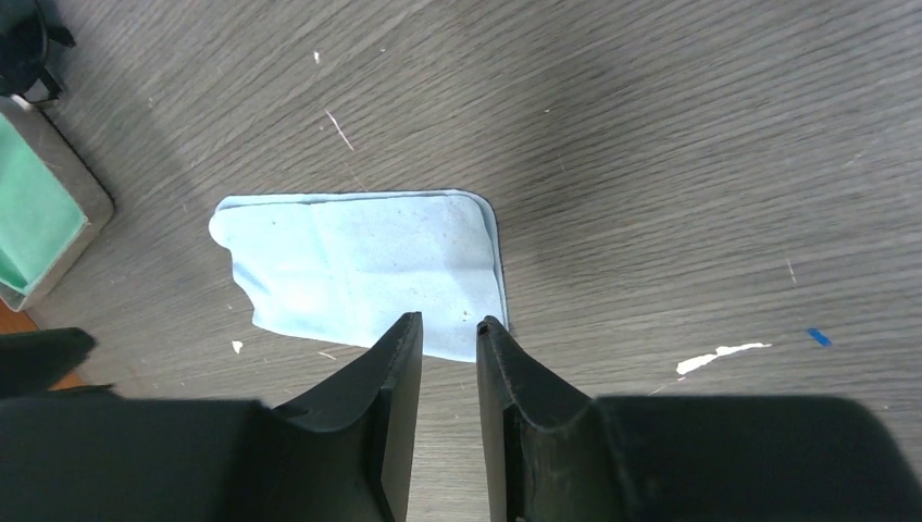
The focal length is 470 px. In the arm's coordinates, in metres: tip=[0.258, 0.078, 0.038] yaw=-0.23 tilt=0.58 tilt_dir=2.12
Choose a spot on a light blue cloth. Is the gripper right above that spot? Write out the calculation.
Light blue cloth: at (350, 260)
Spot straight below the gripper: (479, 283)
Error right in the image ≈ -0.056 m
Error up in the image ≈ -0.002 m
Image right, in the arm's axes = (cos(yaw), sin(yaw)) = (cos(-0.23), sin(-0.23)) = (0.974, -0.228)
Image up, in the arm's axes = (-sin(yaw), cos(yaw)) = (0.228, 0.974)
Move = error right · image right + error up · image up = -0.056 · (0.974, -0.228) + (-0.002) · (0.228, 0.974) = (-0.055, 0.011) m
Goal = tip + move = (0.258, 0.078) + (-0.055, 0.011) = (0.203, 0.089) m
Length of the move = √((-0.055)² + 0.011²) = 0.056 m
Lined up (within 0.02 m)? 0.056 ≥ 0.02, so no
